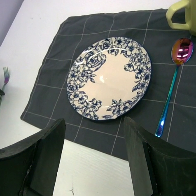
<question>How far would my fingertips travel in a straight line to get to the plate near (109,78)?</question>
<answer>Close to 25.3 centimetres.</answer>
